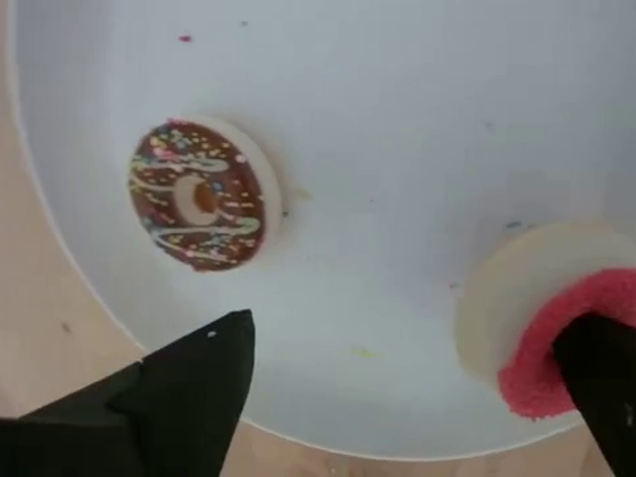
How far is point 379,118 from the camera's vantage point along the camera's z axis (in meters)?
0.121

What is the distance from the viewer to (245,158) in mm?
124

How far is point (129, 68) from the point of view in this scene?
0.441ft

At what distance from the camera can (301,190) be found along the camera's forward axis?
13.8 centimetres

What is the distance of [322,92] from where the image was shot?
123 millimetres

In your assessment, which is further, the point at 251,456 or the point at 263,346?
the point at 251,456

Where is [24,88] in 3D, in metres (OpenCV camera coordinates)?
(-0.084, -0.043, 0.132)

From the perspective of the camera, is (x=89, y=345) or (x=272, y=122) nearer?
(x=272, y=122)

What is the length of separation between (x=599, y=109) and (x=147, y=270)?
0.151 metres

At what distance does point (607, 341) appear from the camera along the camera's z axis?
79mm

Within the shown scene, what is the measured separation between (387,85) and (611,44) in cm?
5.4

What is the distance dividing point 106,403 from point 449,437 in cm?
13.2

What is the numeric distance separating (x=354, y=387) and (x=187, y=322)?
67mm

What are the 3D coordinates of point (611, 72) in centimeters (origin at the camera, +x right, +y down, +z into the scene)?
(6.9, -3.9, 9.4)

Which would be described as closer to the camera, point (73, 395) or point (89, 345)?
point (73, 395)

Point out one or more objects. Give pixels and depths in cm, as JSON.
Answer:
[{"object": "white plate", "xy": [437, 121], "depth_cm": 11.6}, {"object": "tiny brown donut", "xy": [202, 198], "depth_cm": 13.2}, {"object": "tiny red donut", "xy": [557, 333], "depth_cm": 8.9}]

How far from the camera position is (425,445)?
15.9cm

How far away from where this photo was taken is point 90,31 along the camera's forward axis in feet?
0.418
